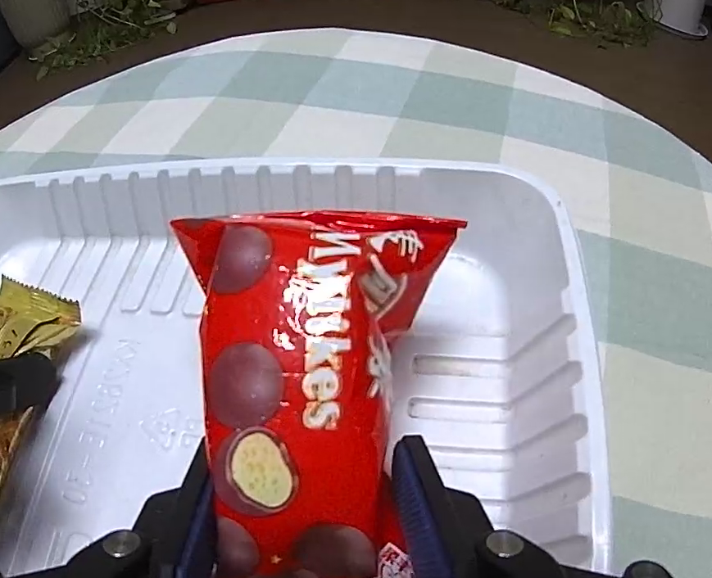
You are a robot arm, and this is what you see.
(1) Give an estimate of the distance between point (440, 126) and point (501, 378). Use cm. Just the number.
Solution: 14.1
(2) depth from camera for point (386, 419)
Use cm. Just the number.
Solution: 10.8
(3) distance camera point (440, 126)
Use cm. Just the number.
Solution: 24.3
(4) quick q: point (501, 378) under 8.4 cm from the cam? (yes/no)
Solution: no
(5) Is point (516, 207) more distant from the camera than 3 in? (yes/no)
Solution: yes
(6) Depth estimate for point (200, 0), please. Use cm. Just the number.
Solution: 165.1
